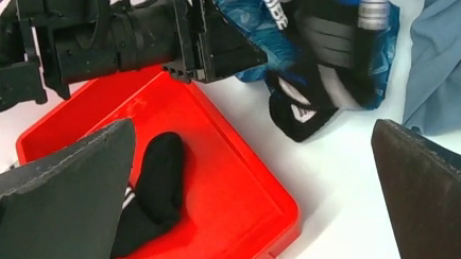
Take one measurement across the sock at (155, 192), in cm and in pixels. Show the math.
Actual size ≈ 16.4 cm
Opposite edges: (143, 243), (170, 132)
Size in the image = √((170 − 143)² + (243 − 132)²) = 114 px
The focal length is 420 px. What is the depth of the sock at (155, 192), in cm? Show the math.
Distance from the camera = focal length × actual size / size in the image = 420 × 16.4 / 114 = 60.4 cm
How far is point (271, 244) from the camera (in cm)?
44.2
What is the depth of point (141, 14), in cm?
37.3
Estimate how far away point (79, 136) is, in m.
0.739
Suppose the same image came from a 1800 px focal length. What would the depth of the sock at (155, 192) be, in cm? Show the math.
Distance from the camera = focal length × actual size / size in the image = 1800 × 16.4 / 114 = 258.9 cm
